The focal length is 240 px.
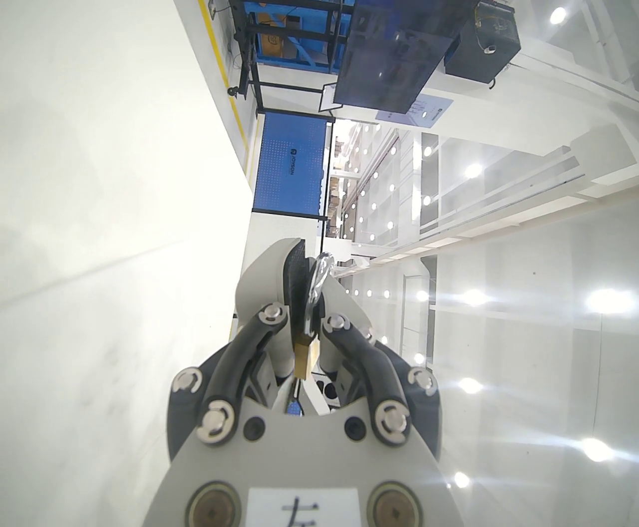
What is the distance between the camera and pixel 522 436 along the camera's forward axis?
4679 millimetres

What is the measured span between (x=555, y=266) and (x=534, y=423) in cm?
327.6

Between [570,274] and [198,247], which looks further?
[570,274]

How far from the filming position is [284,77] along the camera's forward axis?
2.75m

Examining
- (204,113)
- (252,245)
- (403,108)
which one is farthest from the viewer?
(252,245)

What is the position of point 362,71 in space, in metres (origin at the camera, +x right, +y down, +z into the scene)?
(0.479, -1.773, 2.126)

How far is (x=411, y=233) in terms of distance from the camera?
6566 mm

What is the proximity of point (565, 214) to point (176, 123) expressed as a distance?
20.705 feet

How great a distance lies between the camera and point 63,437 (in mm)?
149

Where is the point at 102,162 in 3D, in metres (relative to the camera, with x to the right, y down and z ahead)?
(-0.144, -0.070, 0.156)

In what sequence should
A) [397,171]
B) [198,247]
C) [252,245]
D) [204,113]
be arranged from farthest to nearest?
[397,171]
[252,245]
[198,247]
[204,113]

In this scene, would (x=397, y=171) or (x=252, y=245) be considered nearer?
(x=252, y=245)

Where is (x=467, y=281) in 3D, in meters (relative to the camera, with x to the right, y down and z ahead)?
(4.006, 0.444, 6.012)

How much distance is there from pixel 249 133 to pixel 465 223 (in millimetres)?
4967

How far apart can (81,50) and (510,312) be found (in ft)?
22.70

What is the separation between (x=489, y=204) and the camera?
5.01m

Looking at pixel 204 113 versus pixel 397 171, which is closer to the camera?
pixel 204 113

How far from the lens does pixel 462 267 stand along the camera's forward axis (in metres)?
6.13

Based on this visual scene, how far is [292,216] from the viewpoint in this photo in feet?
10.80

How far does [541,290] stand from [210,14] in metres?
6.69

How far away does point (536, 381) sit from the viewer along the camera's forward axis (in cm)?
460.5

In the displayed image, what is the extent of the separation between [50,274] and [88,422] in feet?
0.42

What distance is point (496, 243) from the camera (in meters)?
5.44
